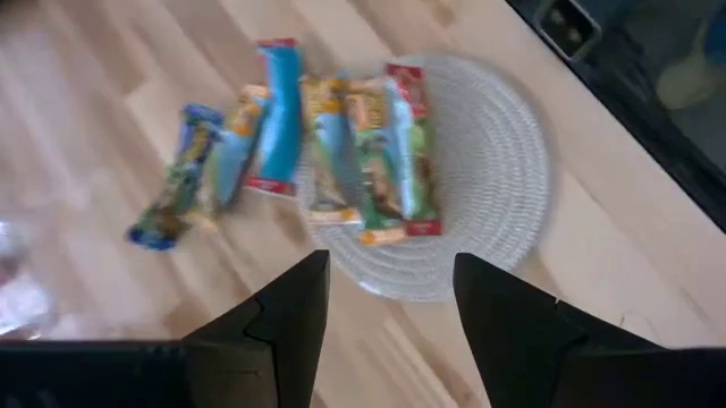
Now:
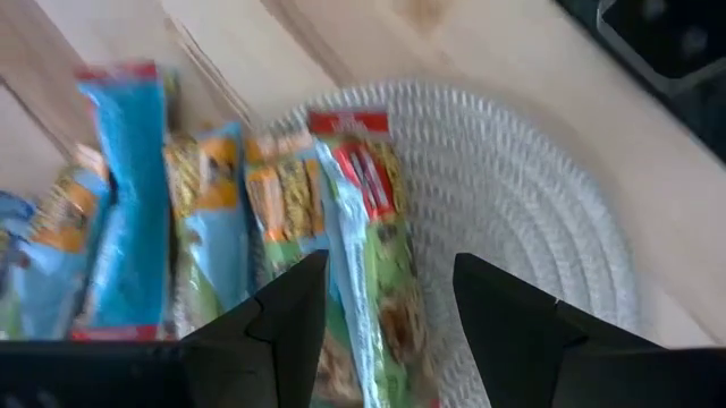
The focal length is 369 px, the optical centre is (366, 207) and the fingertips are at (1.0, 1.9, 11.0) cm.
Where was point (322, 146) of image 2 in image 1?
[390, 81]
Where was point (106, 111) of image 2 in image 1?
[272, 62]
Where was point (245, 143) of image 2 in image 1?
[346, 82]
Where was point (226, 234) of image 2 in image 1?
[335, 126]
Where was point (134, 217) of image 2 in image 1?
[283, 117]
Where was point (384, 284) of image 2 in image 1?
[417, 147]
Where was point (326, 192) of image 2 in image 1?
[389, 106]
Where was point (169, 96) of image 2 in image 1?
[301, 58]
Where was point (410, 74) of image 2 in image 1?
[435, 49]
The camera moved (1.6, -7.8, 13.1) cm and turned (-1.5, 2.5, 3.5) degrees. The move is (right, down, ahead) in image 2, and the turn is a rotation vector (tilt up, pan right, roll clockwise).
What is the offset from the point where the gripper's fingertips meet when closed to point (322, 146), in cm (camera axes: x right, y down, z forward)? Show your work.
Same point in image 1: (390, 81)
Lens distortion: small
Without the rotation = (390, 81) rotated by (1.5, -2.5, -3.5) degrees = (366, 70)
Shift in y = 70 - 146 = -76 px
Pixels from centre = 70 - 207 = -137 px
Depth = (focal length × move down - pixels from centre × move ahead) / shift = (369 × (-7.8) - (-137) × 13.1) / (-76) = (-2878.2 - (-1794.7)) / (-76) = -1083.5 / (-76) = 14.3 cm
Right of the camera = (x - centre x) × depth / focal length = (322 - 366) × 14.3 / 369 = -1.7 cm
Down from the camera = (y - centre y) × depth / focal length = (146 - 207) × 14.3 / 369 = -2.4 cm
Offset = (right, down, depth) - fingertips = (-1.7, -2.4, 14.3) - (1.0, 1.9, 11.0) = (-2.7, -4.3, 3.3) cm
Would the fingertips close on that exact spot? no
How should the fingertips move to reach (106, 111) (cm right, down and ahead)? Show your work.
Same point in image 1: (272, 62)
Lens distortion: small
Without the rotation = (272, 62) rotated by (1.5, -2.5, -3.5) degrees = (244, 55)
Shift in x = 244 - 106 = 138 px
Pixels from centre = 244 - 366 = -122 px
Depth = (focal length × move right - pixels from centre × move ahead) / shift = (369 × 1.6 - (-122) × 13.1) / 138 = (590.4 - (-1598.2)) / 138 = 2188.6 / 138 = 15.9 cm
Right of the camera ≈ -11.4 cm
Down from the camera ≈ -4.2 cm
Offset = (right, down, depth) - fingertips = (-11.4, -4.2, 15.9) - (1.0, 1.9, 11.0) = (-12.4, -6.1, 4.9) cm
Would the fingertips close on that exact spot? no
